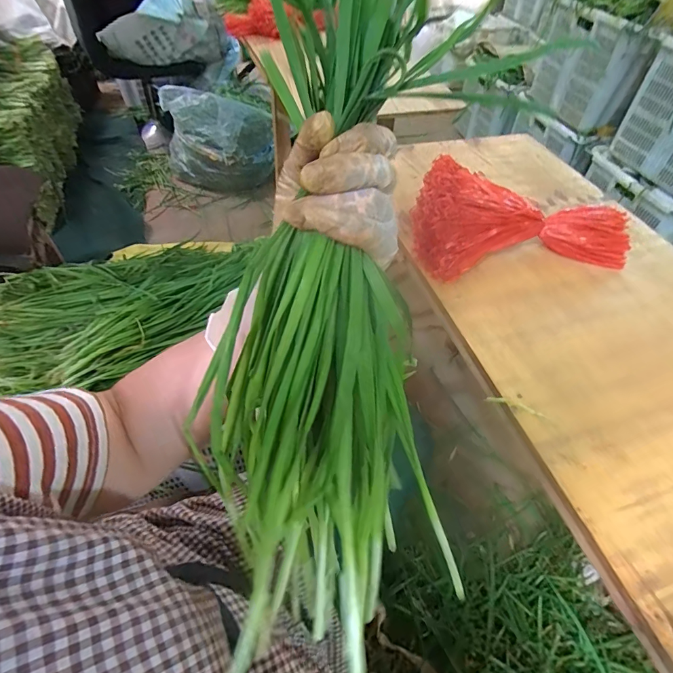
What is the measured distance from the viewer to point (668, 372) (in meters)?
0.496

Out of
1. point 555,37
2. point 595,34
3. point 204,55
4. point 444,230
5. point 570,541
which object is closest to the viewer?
point 444,230

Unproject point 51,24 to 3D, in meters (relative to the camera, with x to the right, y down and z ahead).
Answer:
(-1.380, -1.512, 1.943)

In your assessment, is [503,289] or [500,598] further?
[500,598]

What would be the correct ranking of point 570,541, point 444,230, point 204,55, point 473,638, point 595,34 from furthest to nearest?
point 204,55, point 595,34, point 570,541, point 473,638, point 444,230

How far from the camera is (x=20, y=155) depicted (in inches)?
54.03

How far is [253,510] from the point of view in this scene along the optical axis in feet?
0.767

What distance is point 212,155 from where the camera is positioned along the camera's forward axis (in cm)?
167.1

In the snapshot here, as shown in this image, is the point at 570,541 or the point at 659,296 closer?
the point at 659,296

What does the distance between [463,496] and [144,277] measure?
2.919ft

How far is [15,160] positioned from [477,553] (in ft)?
6.151

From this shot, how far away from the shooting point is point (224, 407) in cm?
27.5

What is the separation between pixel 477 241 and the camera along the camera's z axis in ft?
1.926

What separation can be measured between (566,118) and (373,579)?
198.6cm

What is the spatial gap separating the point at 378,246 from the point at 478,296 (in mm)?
371

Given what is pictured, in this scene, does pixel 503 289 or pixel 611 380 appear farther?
pixel 503 289

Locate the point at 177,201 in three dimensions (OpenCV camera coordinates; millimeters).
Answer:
(-687, -585, 1731)

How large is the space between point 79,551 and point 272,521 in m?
0.099

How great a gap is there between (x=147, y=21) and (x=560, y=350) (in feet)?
6.284

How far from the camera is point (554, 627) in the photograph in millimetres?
809

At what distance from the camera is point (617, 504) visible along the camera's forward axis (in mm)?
392

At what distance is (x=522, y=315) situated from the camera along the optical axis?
546 mm

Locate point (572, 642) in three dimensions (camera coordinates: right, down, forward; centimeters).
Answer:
(47.1, 61.3, 80.1)
